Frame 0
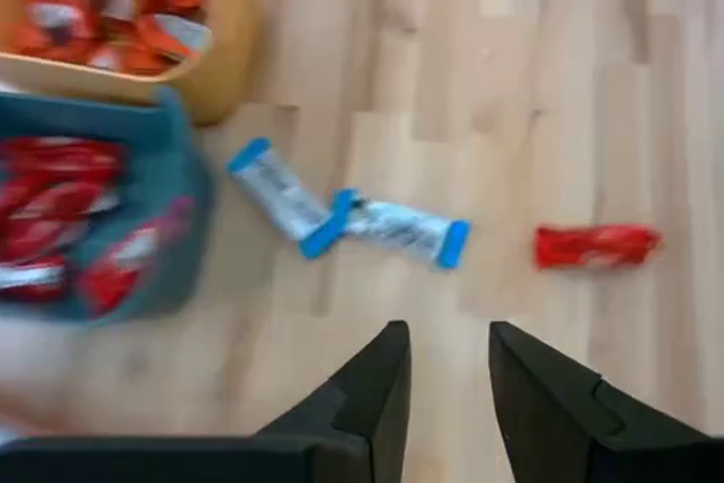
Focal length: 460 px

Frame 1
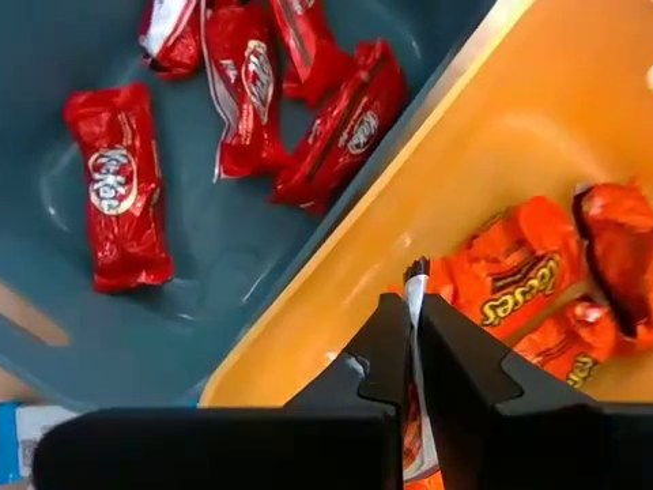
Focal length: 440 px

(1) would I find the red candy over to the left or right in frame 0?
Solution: right
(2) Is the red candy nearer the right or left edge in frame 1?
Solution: left
